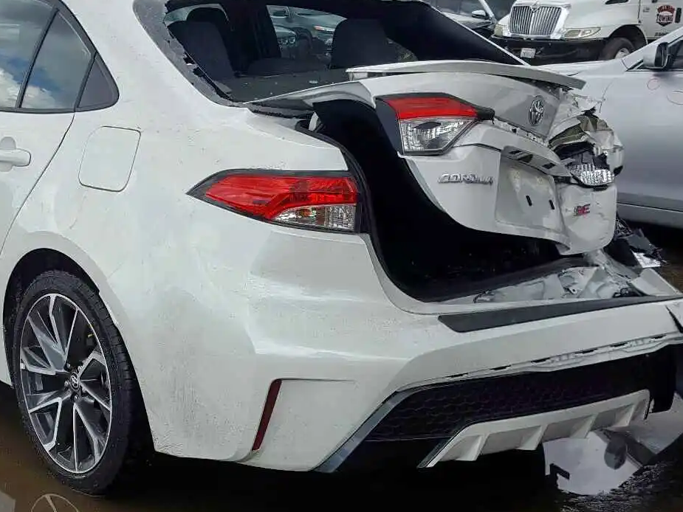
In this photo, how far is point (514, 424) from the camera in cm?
302

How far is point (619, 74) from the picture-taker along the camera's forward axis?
7.05m

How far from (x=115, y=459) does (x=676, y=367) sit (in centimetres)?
190

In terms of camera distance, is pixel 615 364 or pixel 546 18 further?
pixel 546 18

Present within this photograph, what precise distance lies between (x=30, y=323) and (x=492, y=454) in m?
1.61

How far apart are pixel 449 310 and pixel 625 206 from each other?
4.21 m

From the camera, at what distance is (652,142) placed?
6.70 meters

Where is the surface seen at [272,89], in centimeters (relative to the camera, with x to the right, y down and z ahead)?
(-23, -56, 365)

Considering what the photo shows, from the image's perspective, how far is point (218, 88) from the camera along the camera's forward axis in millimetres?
3260

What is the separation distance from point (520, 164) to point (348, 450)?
1014 millimetres

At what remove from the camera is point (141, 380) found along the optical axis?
10.1 ft

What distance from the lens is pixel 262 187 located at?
2.91 metres

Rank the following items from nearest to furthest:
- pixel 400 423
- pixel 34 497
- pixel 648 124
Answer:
pixel 400 423, pixel 34 497, pixel 648 124

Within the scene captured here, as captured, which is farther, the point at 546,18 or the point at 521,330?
the point at 546,18

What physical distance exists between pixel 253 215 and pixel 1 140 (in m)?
1.21

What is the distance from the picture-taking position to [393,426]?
289 centimetres

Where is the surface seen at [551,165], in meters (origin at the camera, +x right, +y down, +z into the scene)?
(0.64, -0.27, 3.35)

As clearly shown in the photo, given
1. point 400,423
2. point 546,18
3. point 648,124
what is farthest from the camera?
point 546,18

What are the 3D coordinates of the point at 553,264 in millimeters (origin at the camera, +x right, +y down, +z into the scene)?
(688, 29, 3584)

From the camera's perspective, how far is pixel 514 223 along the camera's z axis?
3211mm

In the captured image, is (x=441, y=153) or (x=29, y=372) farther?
(x=29, y=372)

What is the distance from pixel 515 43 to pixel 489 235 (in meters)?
15.1

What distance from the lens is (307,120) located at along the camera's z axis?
10.2 feet
